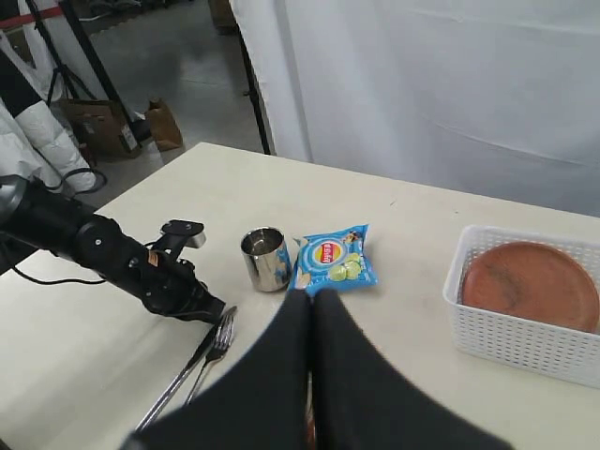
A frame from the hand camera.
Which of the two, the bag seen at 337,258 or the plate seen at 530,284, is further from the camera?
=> the bag
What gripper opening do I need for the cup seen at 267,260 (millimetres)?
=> 65mm
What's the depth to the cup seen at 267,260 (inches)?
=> 26.3in
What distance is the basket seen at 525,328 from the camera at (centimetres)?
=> 48.6cm
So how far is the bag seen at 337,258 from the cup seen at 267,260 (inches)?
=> 4.0in
